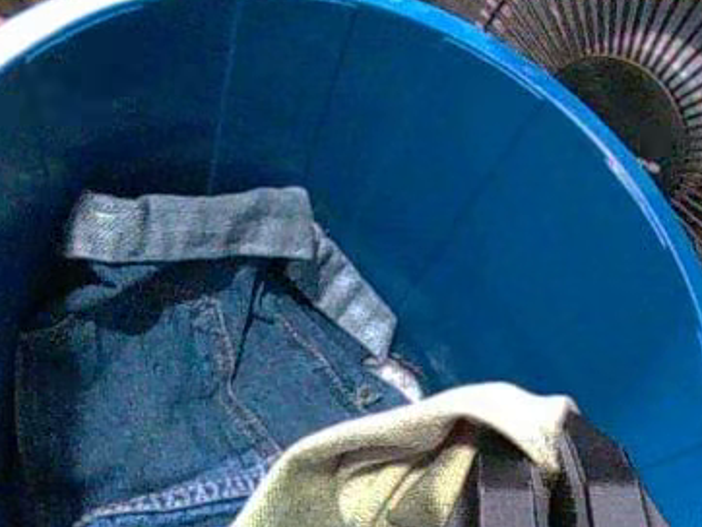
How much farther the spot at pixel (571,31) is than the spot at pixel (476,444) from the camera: 30 centimeters.
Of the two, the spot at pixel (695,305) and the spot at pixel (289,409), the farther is the spot at pixel (289,409).
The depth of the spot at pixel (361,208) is 42 centimeters.
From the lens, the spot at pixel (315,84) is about 37 centimeters away.
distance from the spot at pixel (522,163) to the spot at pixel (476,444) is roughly 28 centimeters
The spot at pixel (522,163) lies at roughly 36 centimeters from the camera.
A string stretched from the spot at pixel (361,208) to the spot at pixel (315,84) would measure 8 centimeters.
